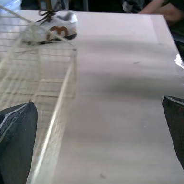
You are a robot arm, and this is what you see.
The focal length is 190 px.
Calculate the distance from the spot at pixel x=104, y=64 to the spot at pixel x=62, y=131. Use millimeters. 208 millimeters
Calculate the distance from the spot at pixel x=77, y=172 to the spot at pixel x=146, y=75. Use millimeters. 261 millimeters
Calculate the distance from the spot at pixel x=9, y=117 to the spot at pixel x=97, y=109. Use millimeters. 275 millimeters
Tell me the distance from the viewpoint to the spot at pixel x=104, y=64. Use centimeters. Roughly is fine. 45 centimeters
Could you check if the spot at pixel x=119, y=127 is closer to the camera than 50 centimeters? yes
